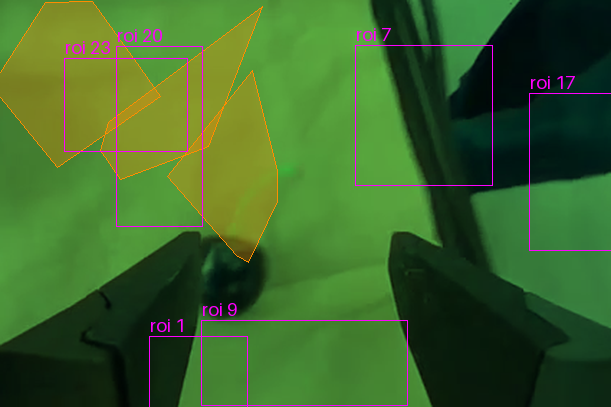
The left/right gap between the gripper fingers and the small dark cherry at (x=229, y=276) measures 20 mm to the left.
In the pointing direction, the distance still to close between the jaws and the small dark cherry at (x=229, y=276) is 20 mm.
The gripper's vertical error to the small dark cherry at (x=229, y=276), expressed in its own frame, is 18 mm down.
